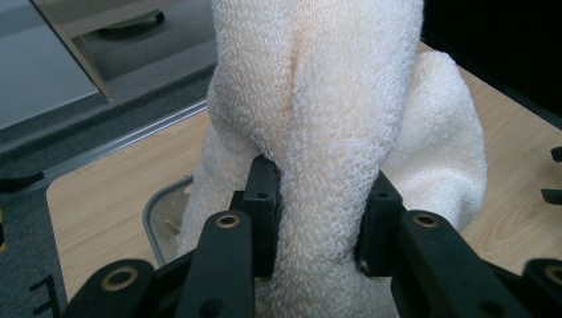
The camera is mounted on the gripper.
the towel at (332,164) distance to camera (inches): 3.1
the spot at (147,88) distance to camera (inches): 57.1
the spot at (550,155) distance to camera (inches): 18.8
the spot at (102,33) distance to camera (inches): 67.8
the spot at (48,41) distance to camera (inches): 44.3
